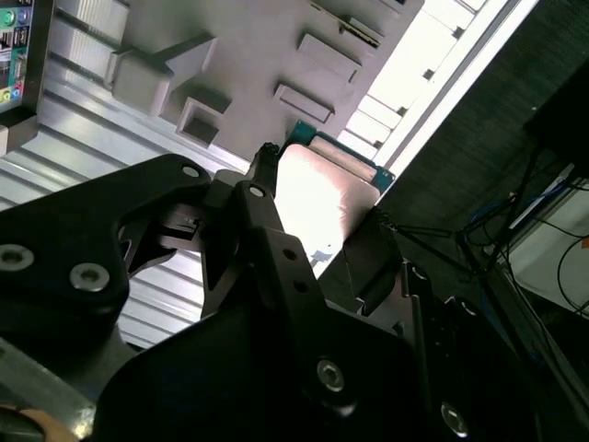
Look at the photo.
What's nearer the camera in this picture, the spot at 542,338 or the spot at 541,412?

The spot at 541,412.

Give me the depth of the spot at 414,245. Use cm. No need to be exact. Don't use digits.

One hundred forty-one centimetres.

Relative to the spot at 21,238, how far back does the spot at 527,157 sit? Use cm. No need to be exact. Don't use digits.

One hundred seventeen centimetres.

